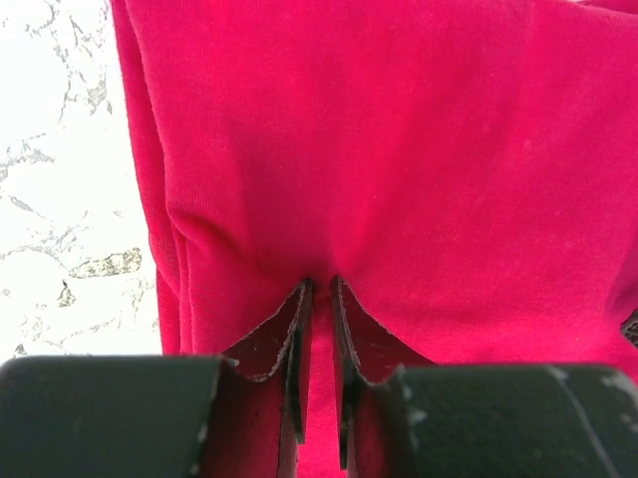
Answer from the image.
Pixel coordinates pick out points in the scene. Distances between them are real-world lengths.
Prompt: Please compute the straight-line distance between pixel [209, 208] and pixel [429, 339]. Tell me briefly.
Response: Around 9.5 cm.

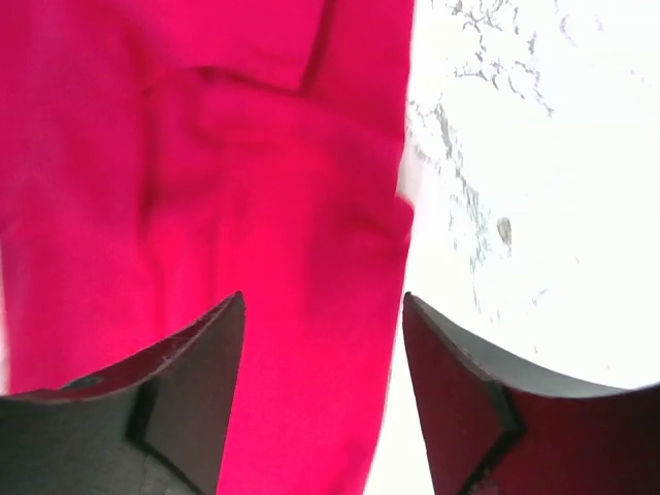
Prompt: Please compute the straight-line distance between pixel [403, 149] and pixel [154, 238]. Tell me briefly.
Response: Around 14.0 cm.

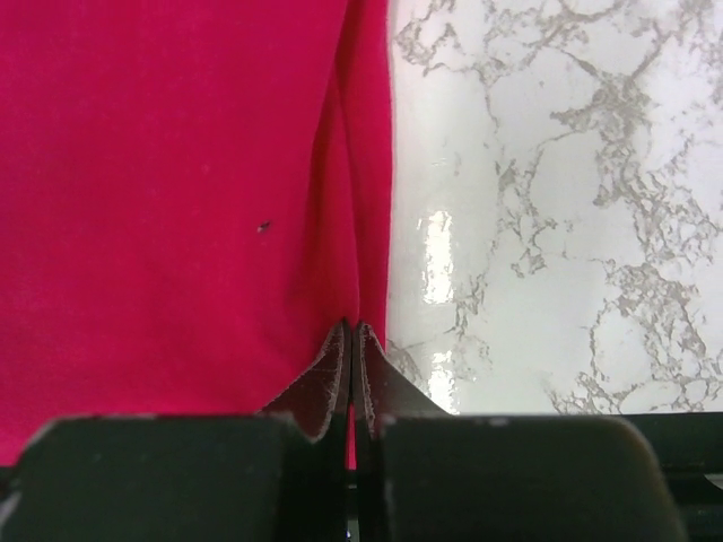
Prompt: Please compute the straight-line distance between pixel [245, 200] and pixel [241, 374]. Tell me briefly.
Response: Around 6.1 cm.

